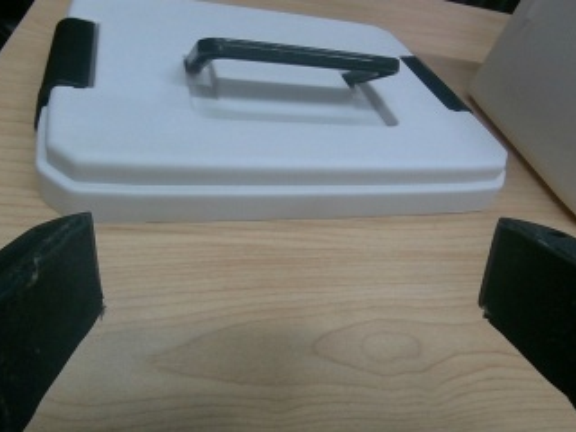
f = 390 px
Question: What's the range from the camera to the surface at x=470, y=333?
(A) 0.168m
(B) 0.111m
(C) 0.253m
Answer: (A) 0.168m

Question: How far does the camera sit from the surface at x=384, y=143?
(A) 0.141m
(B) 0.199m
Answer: (B) 0.199m

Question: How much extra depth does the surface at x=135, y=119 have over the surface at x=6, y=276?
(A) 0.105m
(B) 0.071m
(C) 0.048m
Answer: (A) 0.105m

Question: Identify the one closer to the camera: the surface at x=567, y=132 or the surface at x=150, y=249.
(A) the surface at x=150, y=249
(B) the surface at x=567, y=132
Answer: (A) the surface at x=150, y=249

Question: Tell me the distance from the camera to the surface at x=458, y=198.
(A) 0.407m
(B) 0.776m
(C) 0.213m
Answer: (C) 0.213m

